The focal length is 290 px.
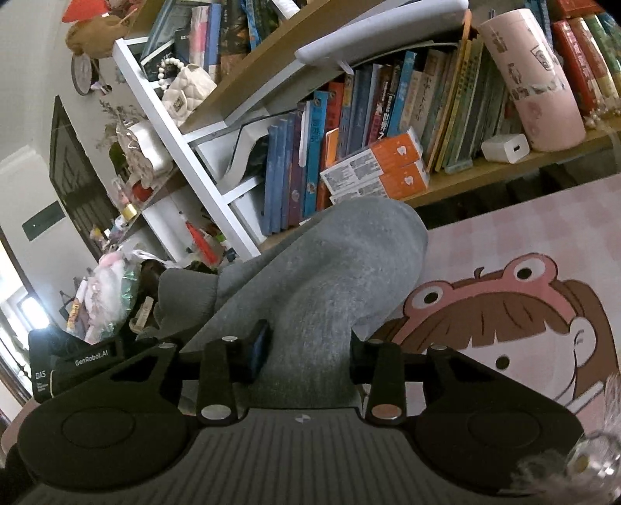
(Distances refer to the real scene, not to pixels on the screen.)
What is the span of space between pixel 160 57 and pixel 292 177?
1.205 ft

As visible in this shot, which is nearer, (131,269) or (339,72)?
(339,72)

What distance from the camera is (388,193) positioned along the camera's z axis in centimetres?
37.9

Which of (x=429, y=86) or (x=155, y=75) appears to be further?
(x=155, y=75)

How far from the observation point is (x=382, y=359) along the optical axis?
82 millimetres

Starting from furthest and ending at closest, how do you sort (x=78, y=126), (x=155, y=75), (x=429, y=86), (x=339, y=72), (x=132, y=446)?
1. (x=78, y=126)
2. (x=155, y=75)
3. (x=339, y=72)
4. (x=429, y=86)
5. (x=132, y=446)

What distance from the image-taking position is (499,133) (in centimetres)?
29.3

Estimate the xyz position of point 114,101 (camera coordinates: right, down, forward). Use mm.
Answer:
(-588, -495, 678)

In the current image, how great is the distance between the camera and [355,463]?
0.041 meters

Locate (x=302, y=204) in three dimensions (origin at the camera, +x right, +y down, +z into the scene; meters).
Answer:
(0.005, -0.098, 0.530)

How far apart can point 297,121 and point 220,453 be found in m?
0.485

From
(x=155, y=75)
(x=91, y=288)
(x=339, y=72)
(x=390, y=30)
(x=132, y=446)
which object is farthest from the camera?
(x=91, y=288)

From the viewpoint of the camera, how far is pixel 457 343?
174mm

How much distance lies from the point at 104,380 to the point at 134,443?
0.026 metres

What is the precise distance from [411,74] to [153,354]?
415 millimetres

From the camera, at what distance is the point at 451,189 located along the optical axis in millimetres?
323

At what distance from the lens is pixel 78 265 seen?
215.0 centimetres

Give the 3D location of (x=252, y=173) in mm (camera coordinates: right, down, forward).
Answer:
(-93, -167, 550)

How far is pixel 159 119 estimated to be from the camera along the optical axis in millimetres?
462

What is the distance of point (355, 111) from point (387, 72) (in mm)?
84

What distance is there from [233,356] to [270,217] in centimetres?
50.9

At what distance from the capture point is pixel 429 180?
36.4 cm

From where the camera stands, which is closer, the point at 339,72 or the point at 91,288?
the point at 339,72
